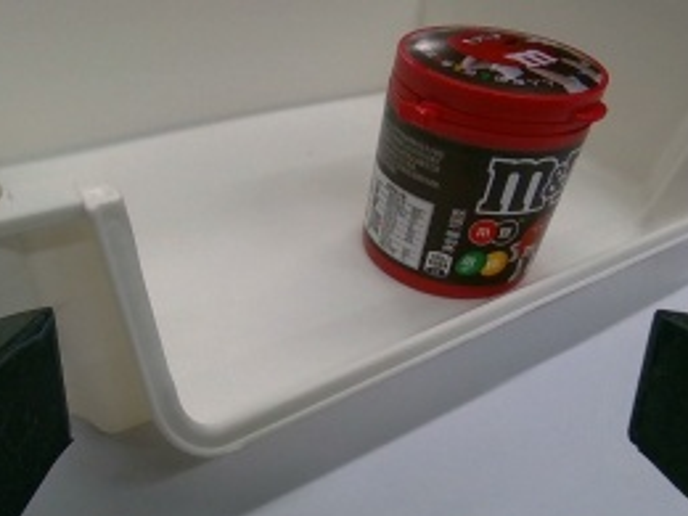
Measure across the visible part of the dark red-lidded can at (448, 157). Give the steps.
Actual size ≈ 6.1 cm
Edge pixels: (379, 145), (567, 180)
Size in pixels = √((567 - 379)² + (180 - 145)²) = 191 px
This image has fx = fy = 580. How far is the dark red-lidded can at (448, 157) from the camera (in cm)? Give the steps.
Depth = focal length · actual size / size in pixels = 580 · 6.1 / 191 = 18.5 cm
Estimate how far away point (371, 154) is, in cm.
28.5
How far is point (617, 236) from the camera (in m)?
0.24
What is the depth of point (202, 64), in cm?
28.1
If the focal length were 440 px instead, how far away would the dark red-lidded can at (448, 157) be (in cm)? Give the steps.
Depth = focal length · actual size / size in pixels = 440 · 6.1 / 191 = 14.1 cm
